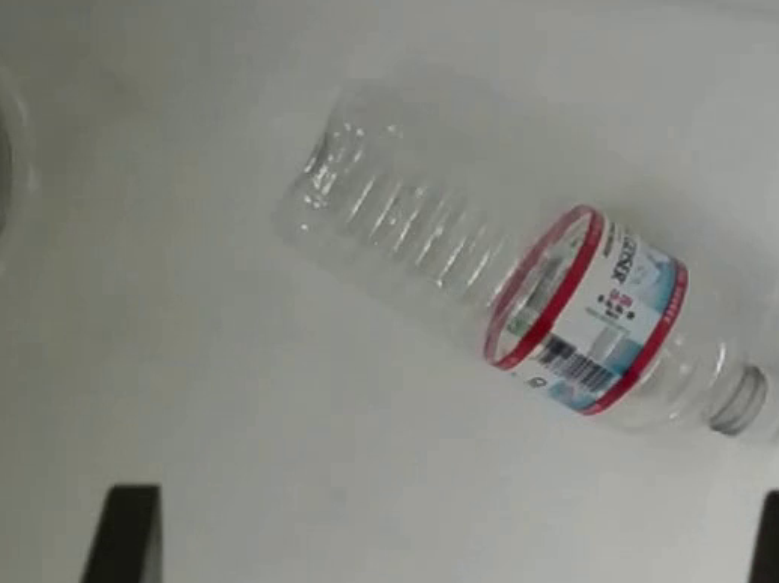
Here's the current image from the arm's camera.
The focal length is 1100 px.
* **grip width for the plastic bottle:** 6.4 cm
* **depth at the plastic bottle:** 37.4 cm
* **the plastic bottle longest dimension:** 20.7 cm
